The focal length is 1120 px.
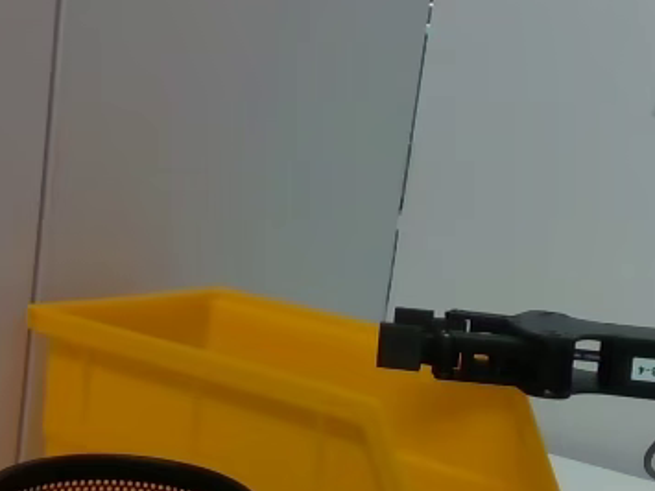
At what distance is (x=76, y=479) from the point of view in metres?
0.37

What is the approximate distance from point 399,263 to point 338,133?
155 millimetres

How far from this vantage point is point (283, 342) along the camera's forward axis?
23.67 inches

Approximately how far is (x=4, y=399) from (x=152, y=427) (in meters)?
0.09

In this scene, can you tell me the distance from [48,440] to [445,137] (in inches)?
17.74

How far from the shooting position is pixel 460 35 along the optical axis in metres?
0.87

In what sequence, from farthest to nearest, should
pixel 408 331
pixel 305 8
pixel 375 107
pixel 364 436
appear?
1. pixel 375 107
2. pixel 305 8
3. pixel 408 331
4. pixel 364 436

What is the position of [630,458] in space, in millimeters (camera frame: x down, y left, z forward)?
(159, -226, 824)

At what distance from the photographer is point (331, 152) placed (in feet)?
2.56

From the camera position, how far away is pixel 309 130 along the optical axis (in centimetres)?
74.8

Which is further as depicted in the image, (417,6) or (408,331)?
(417,6)

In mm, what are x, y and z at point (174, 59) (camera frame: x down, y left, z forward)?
(-98, 81, 612)

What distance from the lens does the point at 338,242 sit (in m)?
0.81

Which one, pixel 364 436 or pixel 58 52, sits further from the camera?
pixel 58 52

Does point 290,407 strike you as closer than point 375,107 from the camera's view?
Yes

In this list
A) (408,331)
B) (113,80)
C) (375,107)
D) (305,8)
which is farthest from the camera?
(375,107)

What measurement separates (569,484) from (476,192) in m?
0.24

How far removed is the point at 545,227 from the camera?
845mm

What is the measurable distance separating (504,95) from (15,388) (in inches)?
17.90

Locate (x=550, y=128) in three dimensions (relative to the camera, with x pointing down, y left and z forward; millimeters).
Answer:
(-88, -167, 839)

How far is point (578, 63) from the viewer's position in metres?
0.83

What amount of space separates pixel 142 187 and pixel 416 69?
0.33 m

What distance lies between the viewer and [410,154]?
0.89 meters
